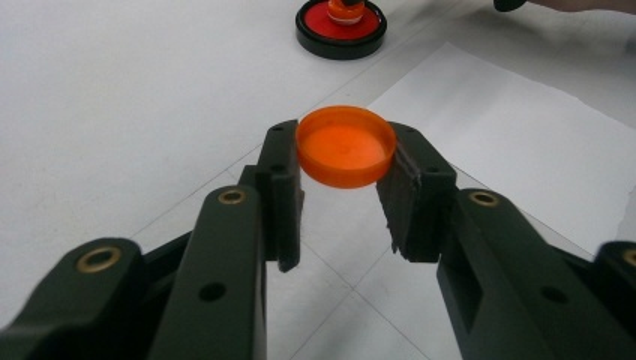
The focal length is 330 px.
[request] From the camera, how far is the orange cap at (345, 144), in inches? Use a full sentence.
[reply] The camera sees the orange cap at (345, 144) at a depth of 4.2in.
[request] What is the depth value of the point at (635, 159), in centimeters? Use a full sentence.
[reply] The camera sees the point at (635, 159) at a depth of 19.4cm.
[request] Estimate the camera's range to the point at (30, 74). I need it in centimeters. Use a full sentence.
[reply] From the lens, the point at (30, 74) is about 21.8cm away.
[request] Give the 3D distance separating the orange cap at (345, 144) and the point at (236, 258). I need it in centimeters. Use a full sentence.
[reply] The orange cap at (345, 144) and the point at (236, 258) are 5.9cm apart.
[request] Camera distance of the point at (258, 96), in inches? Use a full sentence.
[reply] The distance from the camera to the point at (258, 96) is 8.4in.
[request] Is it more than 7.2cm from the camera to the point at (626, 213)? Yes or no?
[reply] Yes
